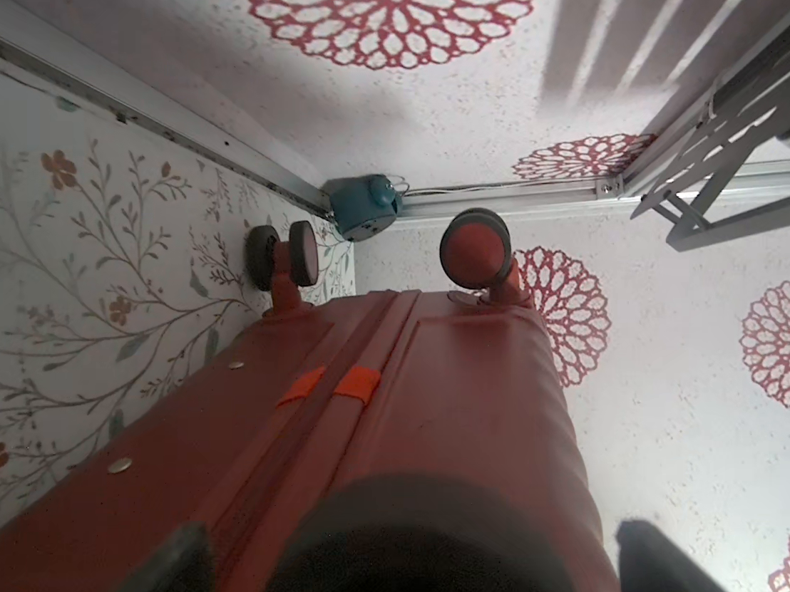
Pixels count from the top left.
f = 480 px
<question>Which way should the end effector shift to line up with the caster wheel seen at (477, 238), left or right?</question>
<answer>Pretty sure it's right.</answer>
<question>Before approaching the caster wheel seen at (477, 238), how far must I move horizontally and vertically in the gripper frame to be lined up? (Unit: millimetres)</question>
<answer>It's 40 mm right and 63 mm down.</answer>
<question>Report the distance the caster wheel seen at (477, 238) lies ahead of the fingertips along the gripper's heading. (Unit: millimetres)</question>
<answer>About 293 mm.</answer>
